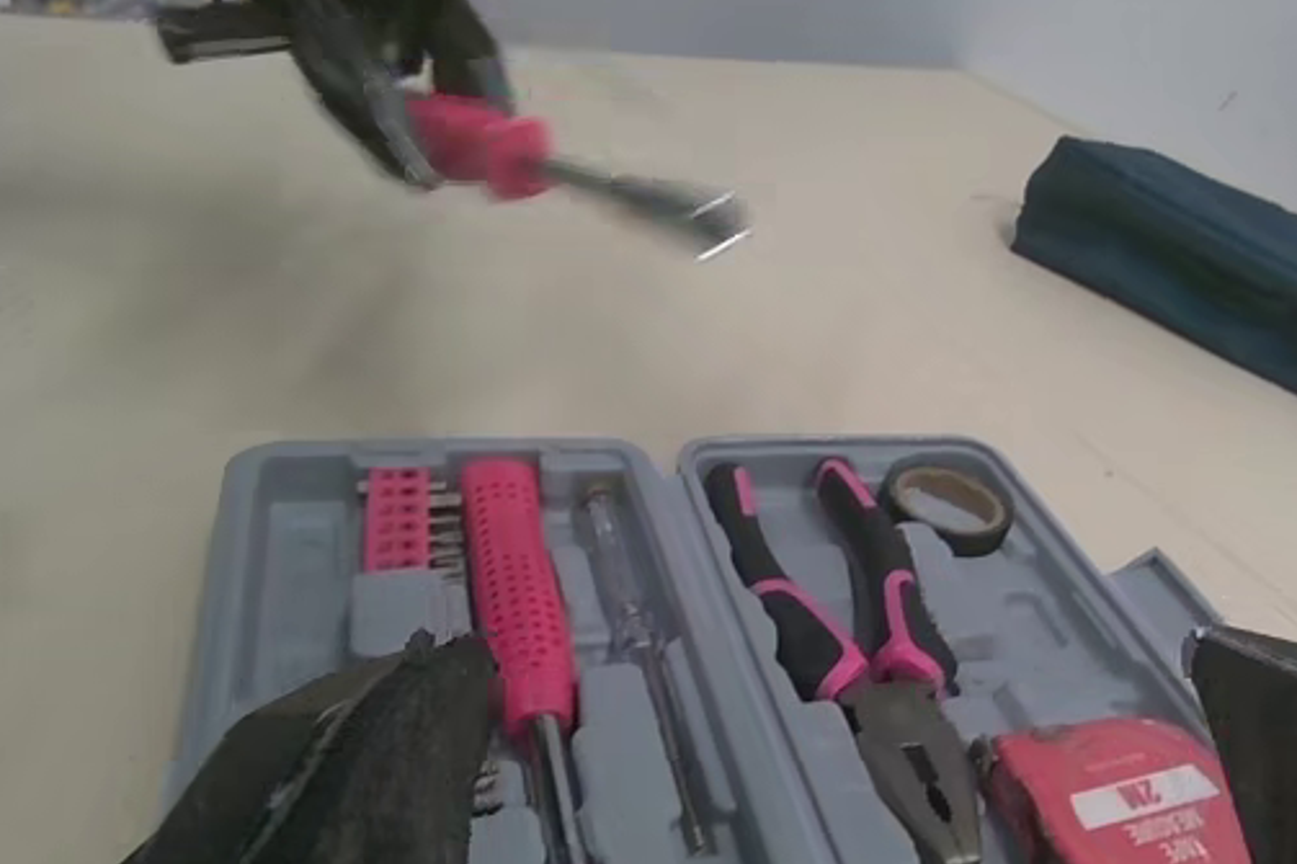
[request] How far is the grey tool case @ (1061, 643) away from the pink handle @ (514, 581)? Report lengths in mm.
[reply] 153 mm
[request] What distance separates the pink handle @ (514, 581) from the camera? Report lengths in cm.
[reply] 25.3 cm
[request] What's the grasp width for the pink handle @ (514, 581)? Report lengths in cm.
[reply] 2.1 cm
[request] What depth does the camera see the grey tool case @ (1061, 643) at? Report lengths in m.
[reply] 0.291 m
